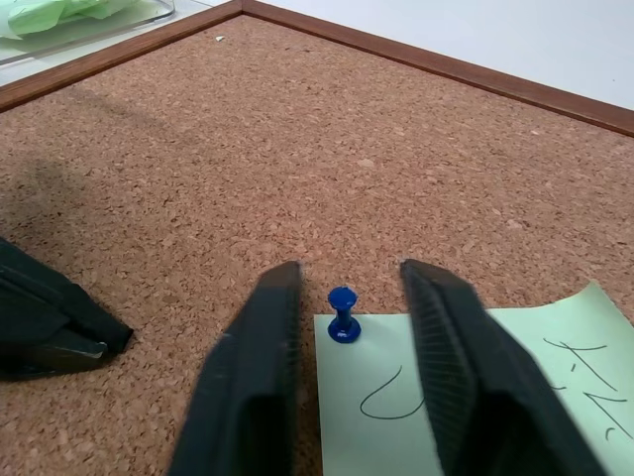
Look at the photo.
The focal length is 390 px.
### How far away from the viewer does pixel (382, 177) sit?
Around 138 mm.

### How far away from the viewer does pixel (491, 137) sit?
Around 155 mm.

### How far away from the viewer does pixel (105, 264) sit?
Around 111 mm.

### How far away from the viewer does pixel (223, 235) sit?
Around 119 mm.

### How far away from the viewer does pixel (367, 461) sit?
Around 78 mm.

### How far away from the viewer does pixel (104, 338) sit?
Around 91 mm.

